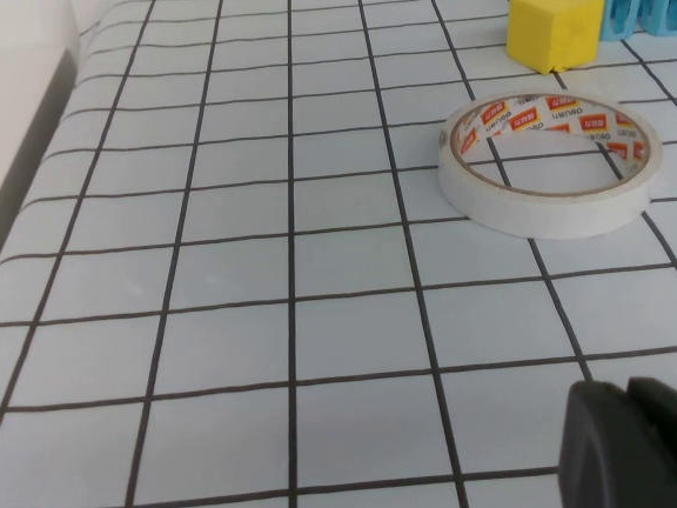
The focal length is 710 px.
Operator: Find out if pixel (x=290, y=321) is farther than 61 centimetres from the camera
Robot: No.
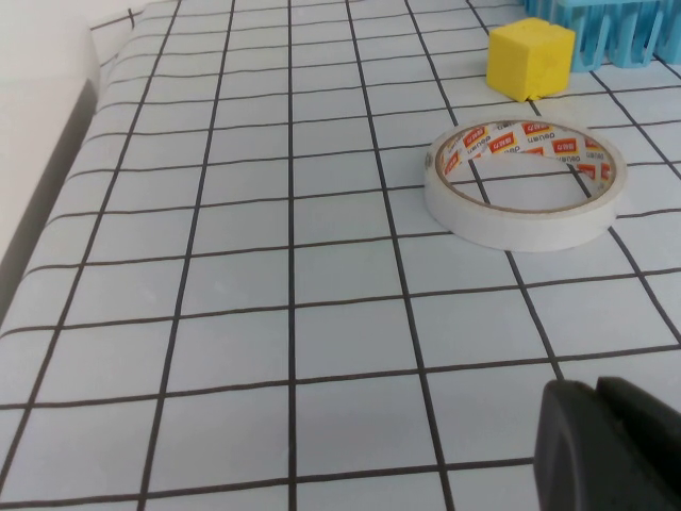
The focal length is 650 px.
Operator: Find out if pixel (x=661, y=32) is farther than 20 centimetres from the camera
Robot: Yes.
